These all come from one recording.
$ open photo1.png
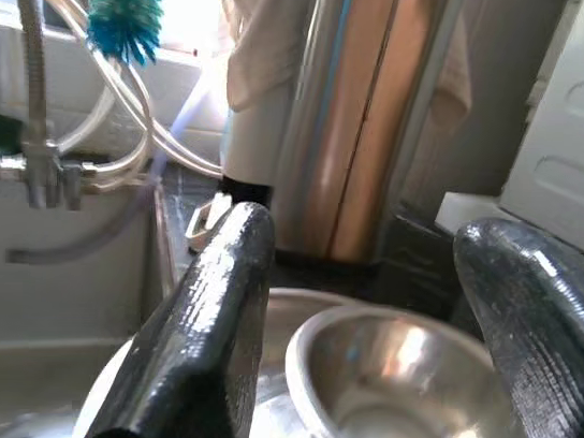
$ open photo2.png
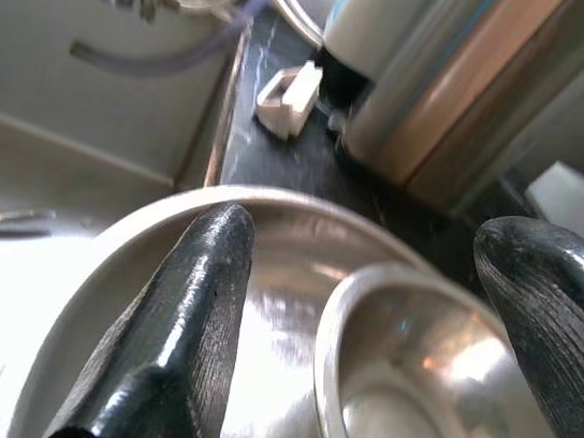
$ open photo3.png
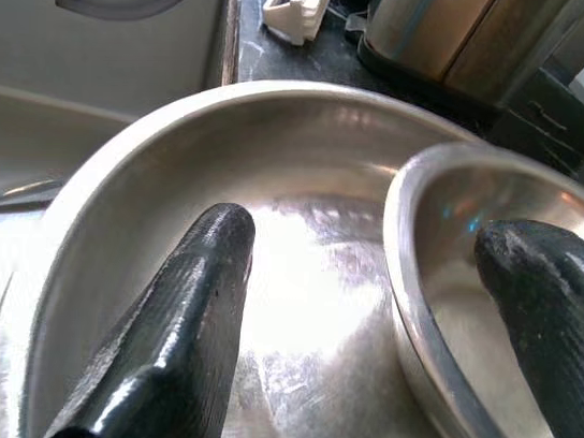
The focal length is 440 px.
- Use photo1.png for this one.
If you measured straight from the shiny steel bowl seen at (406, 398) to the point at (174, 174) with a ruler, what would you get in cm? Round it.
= 38
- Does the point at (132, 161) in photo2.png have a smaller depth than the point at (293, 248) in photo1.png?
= No.
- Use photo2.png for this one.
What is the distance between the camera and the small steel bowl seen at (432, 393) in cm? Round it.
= 18
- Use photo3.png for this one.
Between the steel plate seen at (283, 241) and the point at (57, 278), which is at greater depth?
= steel plate seen at (283, 241)
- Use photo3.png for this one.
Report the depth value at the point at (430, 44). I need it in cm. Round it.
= 26
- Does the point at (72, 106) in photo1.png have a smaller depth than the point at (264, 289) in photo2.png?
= No.
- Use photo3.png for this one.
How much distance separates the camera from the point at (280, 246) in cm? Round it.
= 14
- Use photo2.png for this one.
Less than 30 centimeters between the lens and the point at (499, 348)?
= Yes.
